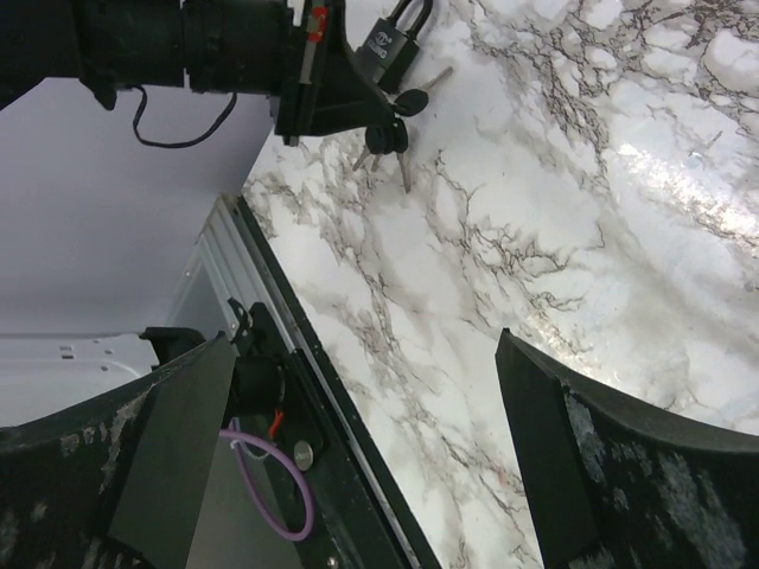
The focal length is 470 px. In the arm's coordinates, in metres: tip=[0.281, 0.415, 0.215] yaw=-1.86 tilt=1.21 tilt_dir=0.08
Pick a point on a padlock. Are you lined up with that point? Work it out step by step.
Padlock: pixel (386, 56)
Going straight down, the gripper lands at: (590, 358)
Error right in the picture ≈ -0.137 m
Error up in the picture ≈ 0.265 m
Picture right, in the arm's axes = (cos(yaw), sin(yaw)) = (cos(-1.86), sin(-1.86)) = (-0.285, -0.958)
Picture up, in the arm's axes = (-sin(yaw), cos(yaw)) = (0.958, -0.285)
Move = error right · picture right + error up · picture up = -0.137 · (-0.285, -0.958) + 0.265 · (0.958, -0.285) = (0.293, 0.056) m
Target = tip + move = (0.281, 0.415) + (0.293, 0.056) = (0.574, 0.471) m
Distance to move = √(0.293² + 0.056²) = 0.298 m
Lined up (within 0.02 m)? 0.298 ≥ 0.02, so no
